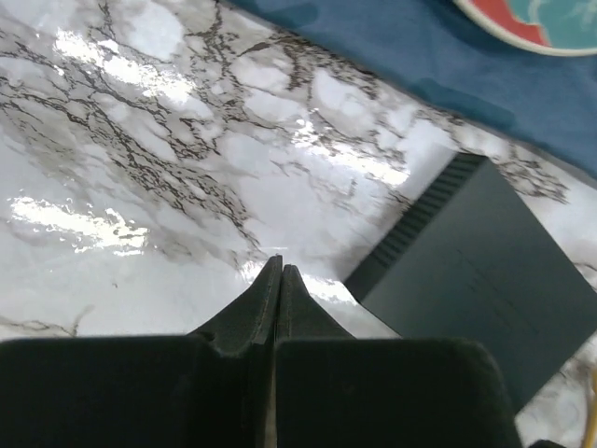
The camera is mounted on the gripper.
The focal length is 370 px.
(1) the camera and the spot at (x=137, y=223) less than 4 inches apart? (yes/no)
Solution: No
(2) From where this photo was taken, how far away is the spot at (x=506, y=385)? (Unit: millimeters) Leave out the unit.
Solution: 232
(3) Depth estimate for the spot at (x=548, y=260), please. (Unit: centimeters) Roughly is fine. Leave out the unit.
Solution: 21
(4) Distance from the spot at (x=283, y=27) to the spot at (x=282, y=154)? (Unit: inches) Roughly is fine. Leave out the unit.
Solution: 2
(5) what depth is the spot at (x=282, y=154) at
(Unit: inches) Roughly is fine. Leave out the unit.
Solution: 7
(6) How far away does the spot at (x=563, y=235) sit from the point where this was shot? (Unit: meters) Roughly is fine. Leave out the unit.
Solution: 0.24
